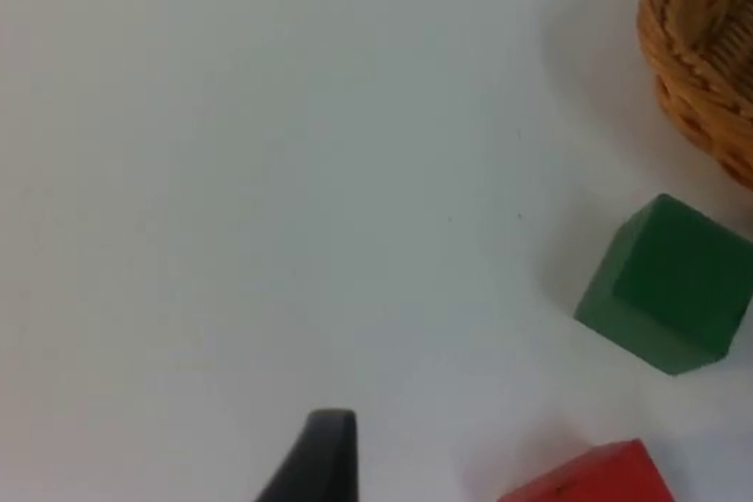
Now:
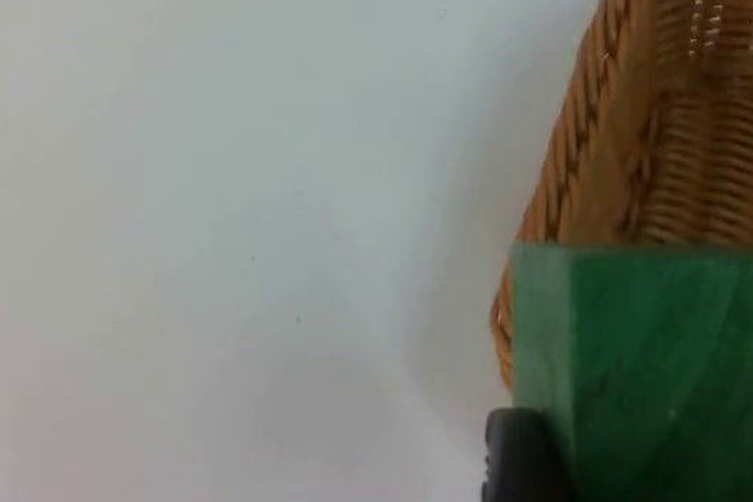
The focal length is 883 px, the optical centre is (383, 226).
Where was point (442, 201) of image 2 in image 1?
out of view
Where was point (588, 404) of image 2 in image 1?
moved
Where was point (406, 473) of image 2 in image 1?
[517, 106]
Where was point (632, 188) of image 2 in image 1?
out of view
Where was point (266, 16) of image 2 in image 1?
out of view
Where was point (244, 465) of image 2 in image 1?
[404, 59]
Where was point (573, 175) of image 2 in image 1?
out of view
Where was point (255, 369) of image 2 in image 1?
[429, 1]
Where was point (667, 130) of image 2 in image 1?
out of view
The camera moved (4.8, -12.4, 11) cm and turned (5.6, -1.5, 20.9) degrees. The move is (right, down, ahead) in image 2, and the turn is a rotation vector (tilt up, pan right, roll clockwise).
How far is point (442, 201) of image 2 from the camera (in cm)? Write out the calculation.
Same point in image 1: out of view, so can't triangulate
Estimated depth ≈ 35.3 cm
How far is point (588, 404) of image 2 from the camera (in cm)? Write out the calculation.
Same point in image 1: it moved, so can't triangulate
Estimated depth ≈ 9.5 cm
